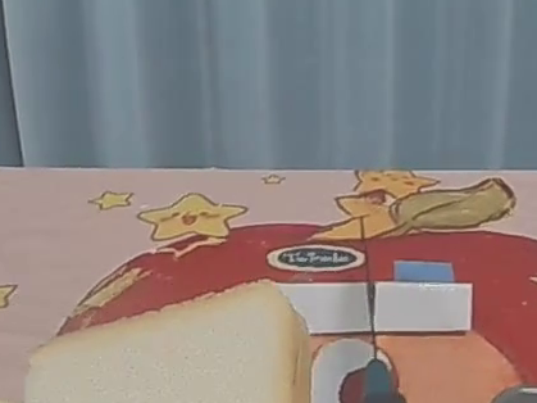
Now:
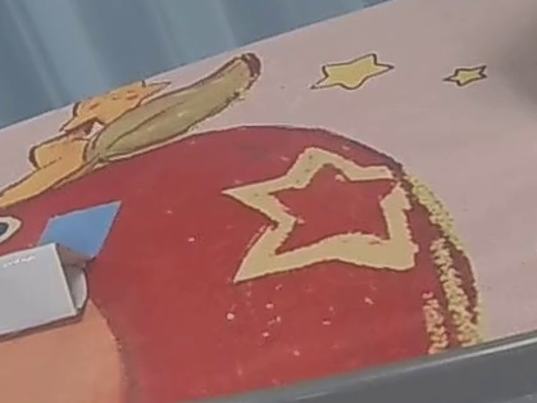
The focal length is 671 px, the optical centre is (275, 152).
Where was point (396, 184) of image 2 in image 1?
out of view
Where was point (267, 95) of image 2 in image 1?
[528, 217]
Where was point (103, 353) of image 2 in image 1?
[493, 356]
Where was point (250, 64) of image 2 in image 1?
[503, 188]
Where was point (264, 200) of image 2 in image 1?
out of view
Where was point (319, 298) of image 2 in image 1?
out of view
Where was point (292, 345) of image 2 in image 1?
out of view
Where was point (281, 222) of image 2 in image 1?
out of view
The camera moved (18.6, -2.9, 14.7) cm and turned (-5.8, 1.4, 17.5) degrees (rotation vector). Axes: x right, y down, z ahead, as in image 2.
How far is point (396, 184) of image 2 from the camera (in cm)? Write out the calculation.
In image 1: out of view, so can't triangulate
Depth by eye ≈ 23.9 cm
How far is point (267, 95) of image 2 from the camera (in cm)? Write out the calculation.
In image 1: (528, 217)
Lens distortion: too large to triangulate
Depth by eye ≈ 35.5 cm
